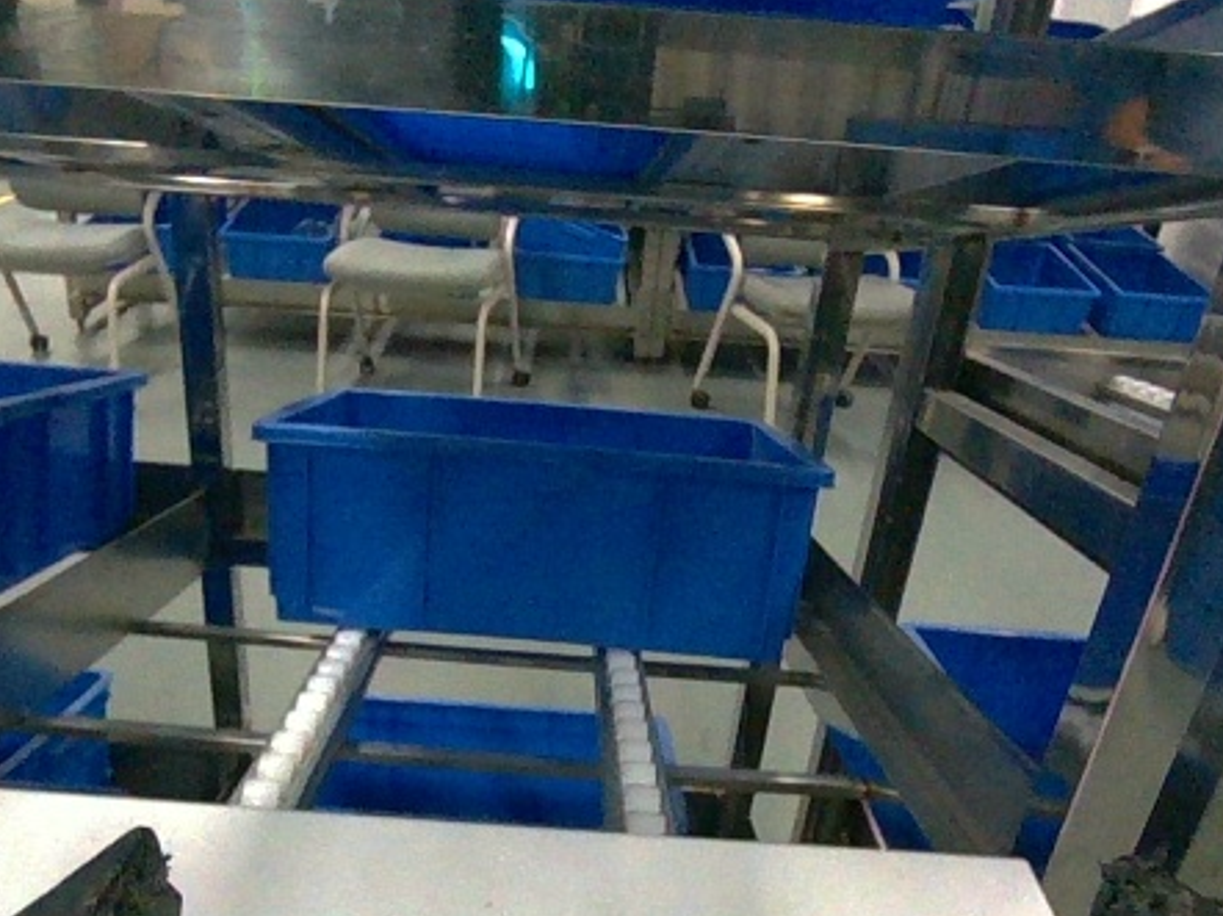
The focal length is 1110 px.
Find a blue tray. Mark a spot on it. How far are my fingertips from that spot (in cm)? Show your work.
Where the fingertips would meet: pixel (644, 871), depth ≈ 10.1 cm
Blue tray: pixel (438, 513), depth ≈ 90.9 cm
Forward = object depth - fingertip depth = 90.9 - 10.1 = 80.8 cm
Right of the fingertips ≈ -9.7 cm
Down from the fingertips ≈ -11.0 cm
Total distance = √(forward² + right² + down²) = √(80.8² + (-9.7)² + (-11.0)²) = 82.1 cm
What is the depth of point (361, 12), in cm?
34.7
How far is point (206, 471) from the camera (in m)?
1.19
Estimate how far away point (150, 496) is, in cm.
120.8
